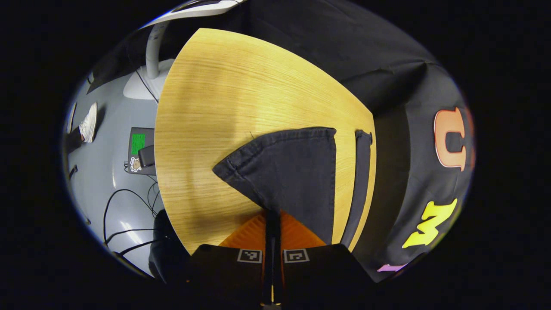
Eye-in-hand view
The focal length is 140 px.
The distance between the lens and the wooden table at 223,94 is 0.11 meters.
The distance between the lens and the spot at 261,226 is 0.11 meters.
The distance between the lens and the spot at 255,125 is 0.13 meters.
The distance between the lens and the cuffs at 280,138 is 0.15 meters.
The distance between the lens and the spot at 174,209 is 0.08 meters.
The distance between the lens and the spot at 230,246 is 0.07 meters.
